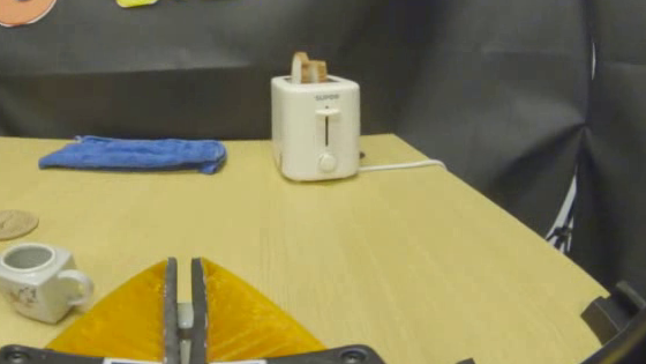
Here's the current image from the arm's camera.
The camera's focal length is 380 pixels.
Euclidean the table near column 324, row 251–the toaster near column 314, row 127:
23 centimeters
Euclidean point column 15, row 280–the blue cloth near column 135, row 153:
49 centimeters
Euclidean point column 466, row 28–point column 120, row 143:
78 centimeters
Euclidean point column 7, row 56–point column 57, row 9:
22 centimeters
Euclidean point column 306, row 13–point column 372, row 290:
60 centimeters
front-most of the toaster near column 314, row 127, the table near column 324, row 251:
the table
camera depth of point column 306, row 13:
67 centimeters
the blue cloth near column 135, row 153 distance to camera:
63 centimeters
